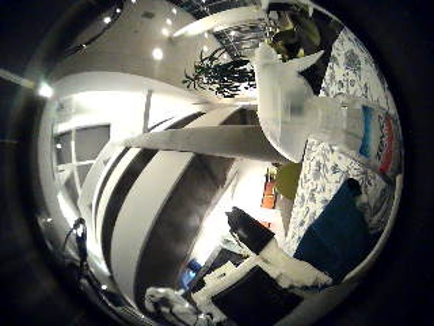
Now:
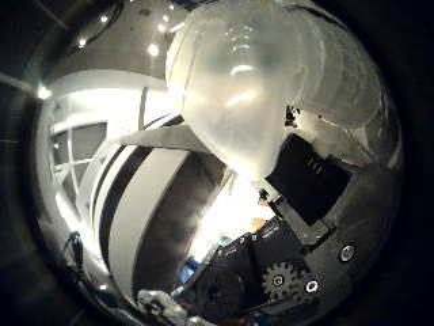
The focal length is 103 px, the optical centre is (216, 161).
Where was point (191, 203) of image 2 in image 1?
[195, 204]
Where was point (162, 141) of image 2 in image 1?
[166, 144]
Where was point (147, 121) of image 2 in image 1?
[151, 124]
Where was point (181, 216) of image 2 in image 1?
[184, 218]
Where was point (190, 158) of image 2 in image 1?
[195, 160]
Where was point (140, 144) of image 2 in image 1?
[144, 147]
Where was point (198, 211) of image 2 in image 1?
[201, 212]
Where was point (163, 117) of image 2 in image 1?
[168, 120]
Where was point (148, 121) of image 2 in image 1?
[152, 124]
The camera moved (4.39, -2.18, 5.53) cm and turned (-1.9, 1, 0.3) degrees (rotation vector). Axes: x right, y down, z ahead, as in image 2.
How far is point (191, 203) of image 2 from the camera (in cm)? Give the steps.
Same point in image 1: (195, 204)
Lens distortion: small
Corrected for the turn = (195, 204) rotated by (1.9, -1, -0.3) degrees = (194, 200)
Parallax in x = 194 - 191 = 3 px, too small to triangulate
Depth by eye: about 226.8 cm
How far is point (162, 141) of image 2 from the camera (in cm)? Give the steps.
Same point in image 1: (166, 144)
Lens distortion: too large to triangulate
Depth by eye: about 226.0 cm
